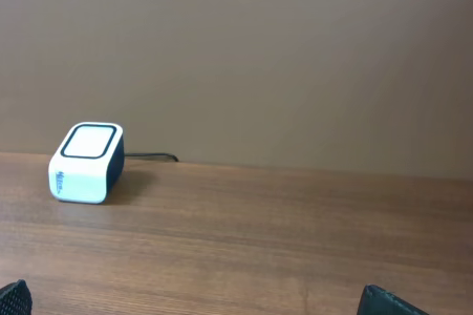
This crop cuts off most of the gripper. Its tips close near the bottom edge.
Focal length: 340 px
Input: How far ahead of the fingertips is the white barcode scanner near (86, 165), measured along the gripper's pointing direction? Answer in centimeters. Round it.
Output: 37
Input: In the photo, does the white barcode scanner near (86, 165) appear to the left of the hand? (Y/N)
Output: Y
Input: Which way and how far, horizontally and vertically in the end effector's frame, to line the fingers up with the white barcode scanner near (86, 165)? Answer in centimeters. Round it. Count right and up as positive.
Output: -16, -12
